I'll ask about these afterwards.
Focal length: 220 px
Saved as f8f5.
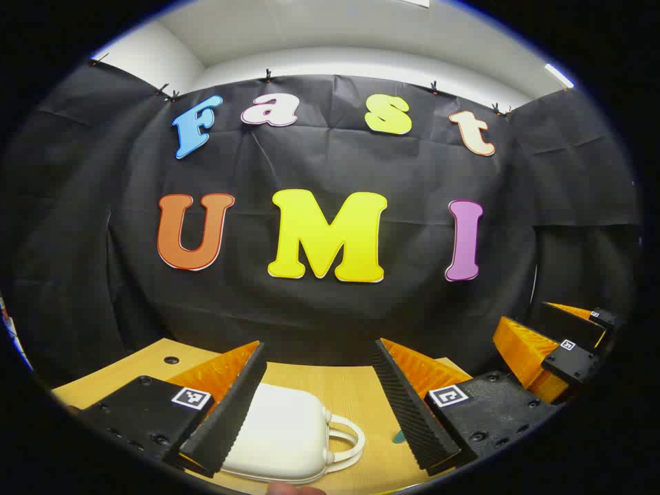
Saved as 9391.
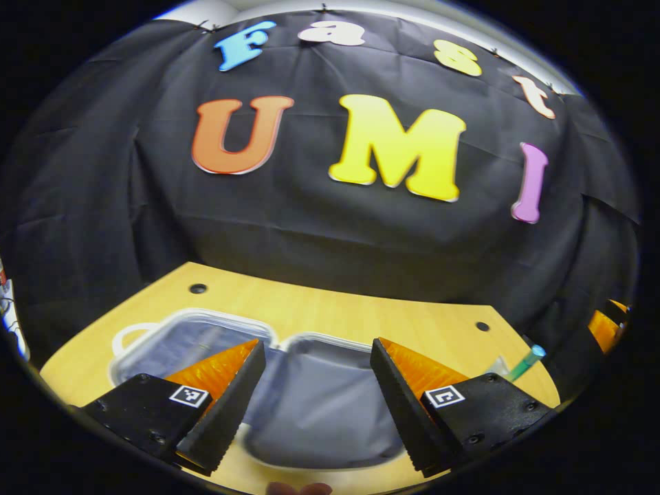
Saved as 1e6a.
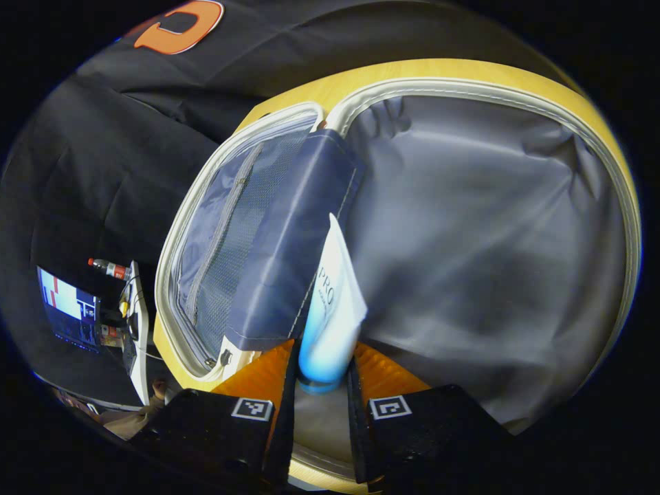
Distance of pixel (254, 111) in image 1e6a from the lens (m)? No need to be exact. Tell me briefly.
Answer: Roughly 0.45 meters from the viewpoint.
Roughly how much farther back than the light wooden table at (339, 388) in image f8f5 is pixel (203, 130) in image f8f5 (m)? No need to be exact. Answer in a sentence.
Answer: Depth difference is 0.13 meters.
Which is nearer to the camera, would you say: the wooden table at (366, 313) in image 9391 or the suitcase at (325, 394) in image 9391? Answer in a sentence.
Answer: The closer one is the suitcase.
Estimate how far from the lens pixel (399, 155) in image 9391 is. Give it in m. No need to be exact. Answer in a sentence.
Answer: I'd estimate 0.47 meters.
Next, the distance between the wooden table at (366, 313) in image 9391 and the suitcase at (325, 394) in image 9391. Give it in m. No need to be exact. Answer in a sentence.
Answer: I get 0.29 meters.
